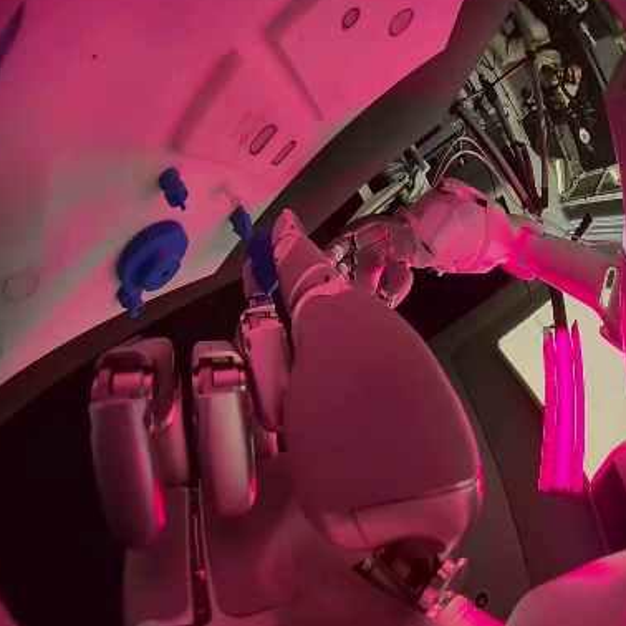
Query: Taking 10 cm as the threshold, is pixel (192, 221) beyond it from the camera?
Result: yep
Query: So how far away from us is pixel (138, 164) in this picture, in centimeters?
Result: 8.4 cm
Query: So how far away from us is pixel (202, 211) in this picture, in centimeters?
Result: 16.9 cm
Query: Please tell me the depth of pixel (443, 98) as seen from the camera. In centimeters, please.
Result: 30.8 cm
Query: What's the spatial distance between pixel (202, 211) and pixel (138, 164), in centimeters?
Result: 8.6 cm
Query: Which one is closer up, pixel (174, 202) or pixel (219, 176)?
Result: pixel (174, 202)
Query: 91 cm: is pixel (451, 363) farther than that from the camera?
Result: yep
